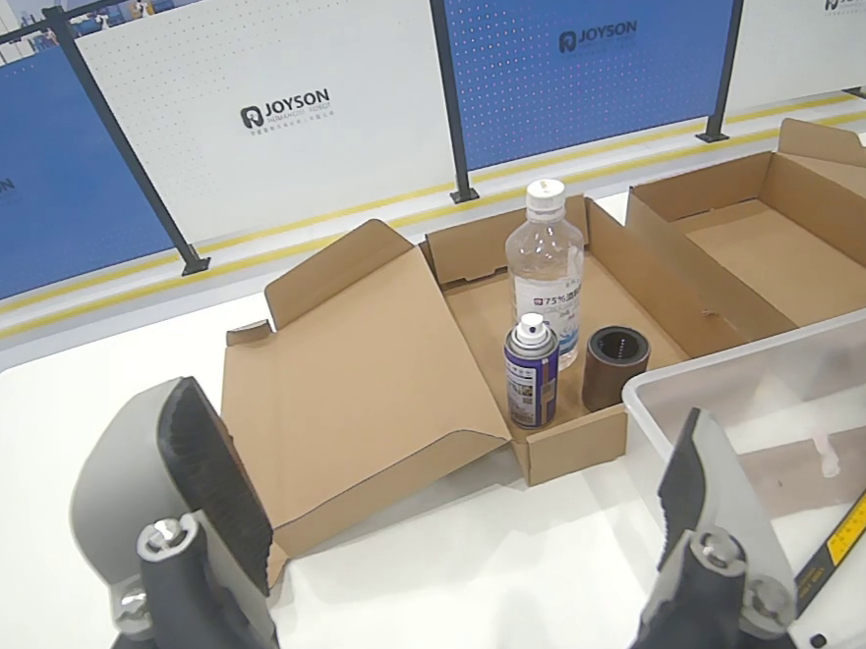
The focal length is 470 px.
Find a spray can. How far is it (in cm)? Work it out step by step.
Pixel: (531, 348)
Opposite edges: (506, 370), (557, 370)
Apparent size = 557 - 506 = 51 px
True size ≈ 4.2 cm
Distance = focal length * true size / apparent size = 470 * 4.2 / 51 = 38.7 cm
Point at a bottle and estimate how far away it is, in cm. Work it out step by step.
Pixel: (545, 250)
Opposite edges: (510, 274), (581, 274)
Apparent size = 581 - 510 = 71 px
True size ≈ 6.0 cm
Distance = focal length * true size / apparent size = 470 * 6.0 / 71 = 39.7 cm
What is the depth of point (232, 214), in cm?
241.9
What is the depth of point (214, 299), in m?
2.212
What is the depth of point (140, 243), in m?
2.411
